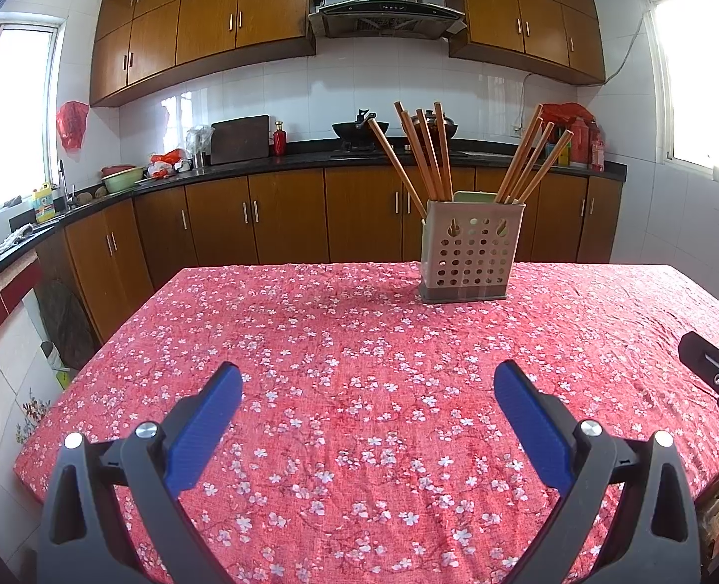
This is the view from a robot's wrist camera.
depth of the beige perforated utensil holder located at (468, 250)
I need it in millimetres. 377 mm
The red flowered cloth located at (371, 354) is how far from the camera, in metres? 0.324 m
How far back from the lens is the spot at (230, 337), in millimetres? 352 mm
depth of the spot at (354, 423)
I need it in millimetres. 242 mm
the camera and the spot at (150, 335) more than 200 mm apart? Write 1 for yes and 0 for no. 1
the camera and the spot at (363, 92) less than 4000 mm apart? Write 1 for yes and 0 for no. 1
